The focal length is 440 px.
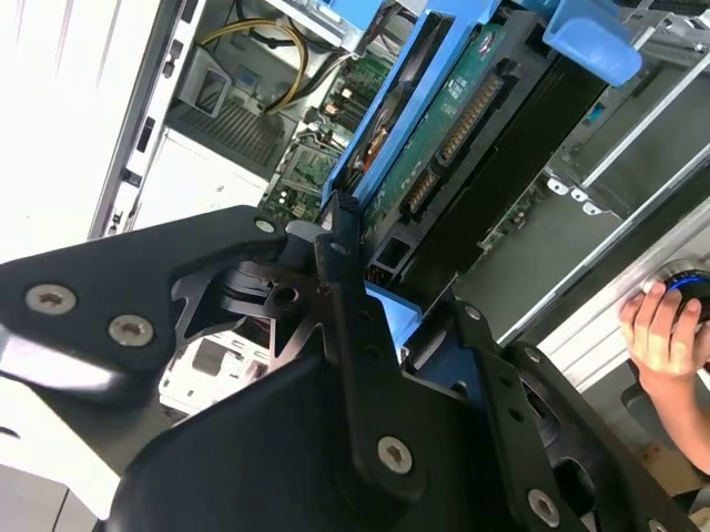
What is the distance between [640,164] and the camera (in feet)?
1.12

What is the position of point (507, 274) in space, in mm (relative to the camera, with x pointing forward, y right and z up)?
(445, 156, -10)

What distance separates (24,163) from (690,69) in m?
0.62

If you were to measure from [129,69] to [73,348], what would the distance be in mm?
260

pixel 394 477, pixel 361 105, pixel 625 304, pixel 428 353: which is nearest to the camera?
pixel 394 477

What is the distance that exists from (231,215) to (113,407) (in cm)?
5.3

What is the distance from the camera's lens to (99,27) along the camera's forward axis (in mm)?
411

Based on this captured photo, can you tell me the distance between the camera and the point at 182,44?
0.858 feet

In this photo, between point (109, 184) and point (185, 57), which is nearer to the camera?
point (185, 57)

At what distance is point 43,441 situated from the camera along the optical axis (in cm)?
6.3

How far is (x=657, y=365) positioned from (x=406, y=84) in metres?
0.55

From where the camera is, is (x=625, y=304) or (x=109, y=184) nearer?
(x=109, y=184)

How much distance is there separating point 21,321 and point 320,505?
0.05m

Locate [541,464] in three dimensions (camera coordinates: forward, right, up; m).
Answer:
(0.076, 0.033, -0.035)

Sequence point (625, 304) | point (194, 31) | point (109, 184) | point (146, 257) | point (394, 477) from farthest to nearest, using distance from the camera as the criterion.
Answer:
point (625, 304) → point (109, 184) → point (194, 31) → point (146, 257) → point (394, 477)

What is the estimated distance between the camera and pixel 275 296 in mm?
108

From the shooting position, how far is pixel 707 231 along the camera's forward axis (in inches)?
19.72

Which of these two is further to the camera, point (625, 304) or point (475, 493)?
point (625, 304)

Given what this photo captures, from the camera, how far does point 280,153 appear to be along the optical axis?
36.4cm

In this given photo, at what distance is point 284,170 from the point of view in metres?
0.45

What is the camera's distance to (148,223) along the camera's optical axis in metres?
0.34

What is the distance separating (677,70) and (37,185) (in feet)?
2.15

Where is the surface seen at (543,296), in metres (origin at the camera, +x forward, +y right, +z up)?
(0.358, 0.155, -0.027)
